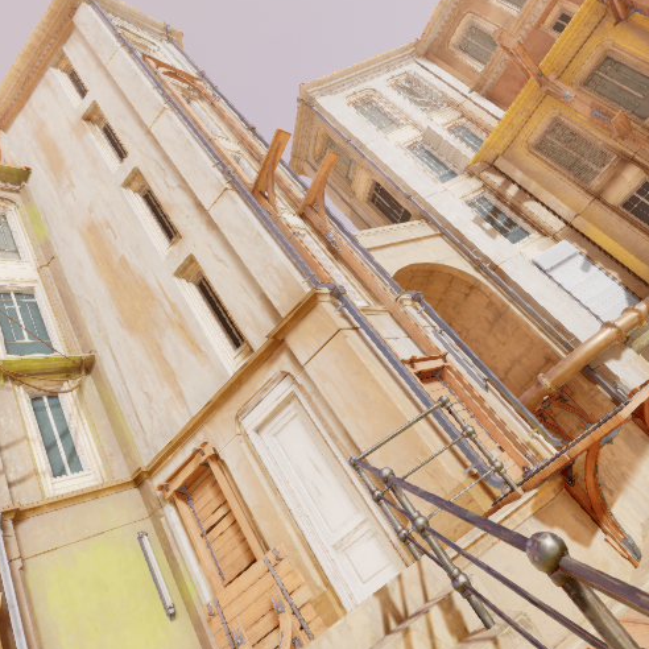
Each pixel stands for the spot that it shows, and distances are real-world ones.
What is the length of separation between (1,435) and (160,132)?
8.21 metres

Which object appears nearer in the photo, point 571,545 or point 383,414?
point 571,545

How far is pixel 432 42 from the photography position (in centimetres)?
2075

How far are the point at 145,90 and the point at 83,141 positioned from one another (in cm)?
300

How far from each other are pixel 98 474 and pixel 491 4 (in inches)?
899

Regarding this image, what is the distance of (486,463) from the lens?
651cm

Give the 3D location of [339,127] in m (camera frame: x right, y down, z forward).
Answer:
(0.72, -8.24, 18.65)

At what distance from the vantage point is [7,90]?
17046 mm

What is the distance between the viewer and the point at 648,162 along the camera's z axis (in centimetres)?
1298

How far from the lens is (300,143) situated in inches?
835

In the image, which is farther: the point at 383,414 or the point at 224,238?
the point at 224,238

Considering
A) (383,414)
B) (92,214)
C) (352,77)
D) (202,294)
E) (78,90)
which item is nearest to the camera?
(383,414)

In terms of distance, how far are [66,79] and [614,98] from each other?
61.7ft

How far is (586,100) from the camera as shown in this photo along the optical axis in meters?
13.8

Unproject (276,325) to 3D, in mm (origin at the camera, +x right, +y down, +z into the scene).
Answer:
(-939, 50, 8594)

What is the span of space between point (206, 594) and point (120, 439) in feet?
13.4

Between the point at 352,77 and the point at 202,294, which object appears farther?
the point at 352,77

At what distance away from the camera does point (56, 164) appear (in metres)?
14.8

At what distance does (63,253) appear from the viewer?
13324 mm

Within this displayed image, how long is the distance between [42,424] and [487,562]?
10.4 meters

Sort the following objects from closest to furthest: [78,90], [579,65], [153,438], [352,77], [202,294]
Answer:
[153,438] → [202,294] → [579,65] → [78,90] → [352,77]

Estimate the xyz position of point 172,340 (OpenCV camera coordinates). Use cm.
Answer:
(-349, 43, 1005)

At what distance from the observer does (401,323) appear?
946cm
